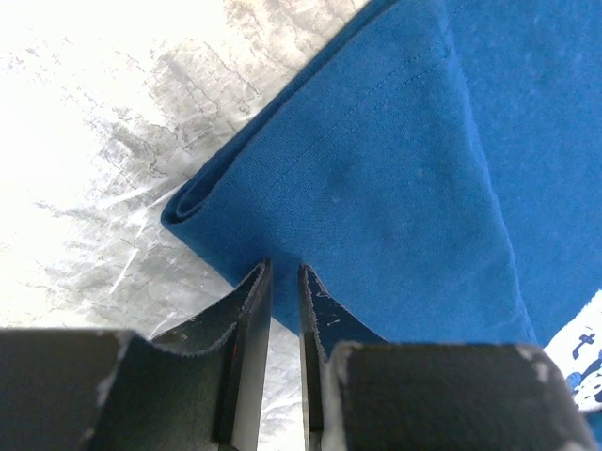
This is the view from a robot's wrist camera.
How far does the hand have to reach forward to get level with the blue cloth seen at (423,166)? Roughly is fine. ~0.04 m
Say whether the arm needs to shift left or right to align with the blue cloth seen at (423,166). Right
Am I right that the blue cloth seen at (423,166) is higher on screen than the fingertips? Yes
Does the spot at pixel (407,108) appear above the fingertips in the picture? Yes
